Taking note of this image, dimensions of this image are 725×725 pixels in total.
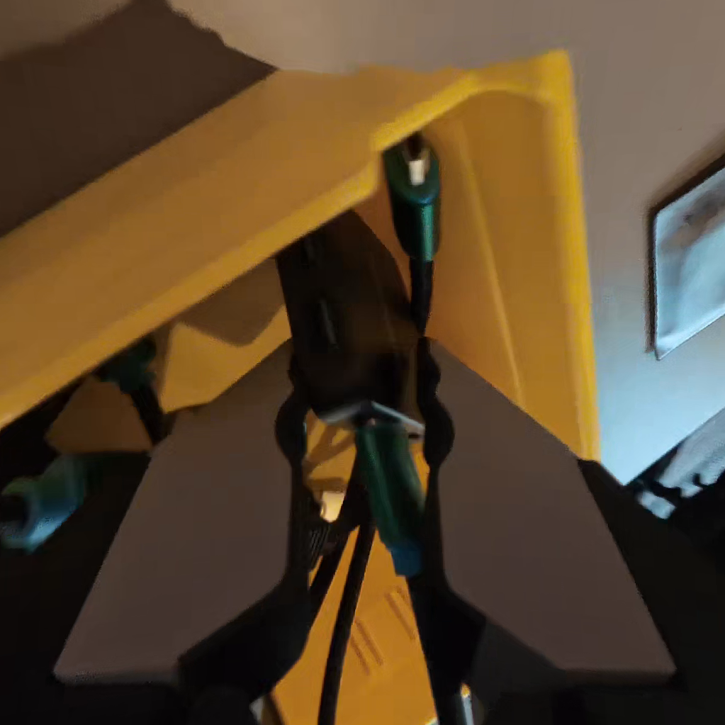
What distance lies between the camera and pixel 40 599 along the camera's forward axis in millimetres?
69

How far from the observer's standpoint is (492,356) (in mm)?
165

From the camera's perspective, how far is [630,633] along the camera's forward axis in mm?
65

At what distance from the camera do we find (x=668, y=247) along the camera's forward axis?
30.1 centimetres

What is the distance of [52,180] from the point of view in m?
0.16

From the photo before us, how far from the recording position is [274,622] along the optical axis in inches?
2.68

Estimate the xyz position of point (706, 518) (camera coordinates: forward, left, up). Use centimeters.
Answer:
(158.8, -98.5, -45.4)

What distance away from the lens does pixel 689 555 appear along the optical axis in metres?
0.07

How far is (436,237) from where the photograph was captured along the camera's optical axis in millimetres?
120

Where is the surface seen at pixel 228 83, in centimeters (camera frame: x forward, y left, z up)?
(16.6, 3.7, 7.7)

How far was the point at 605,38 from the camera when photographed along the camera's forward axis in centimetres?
22.0

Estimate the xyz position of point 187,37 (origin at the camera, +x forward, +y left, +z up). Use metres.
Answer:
(0.157, 0.046, 0.084)
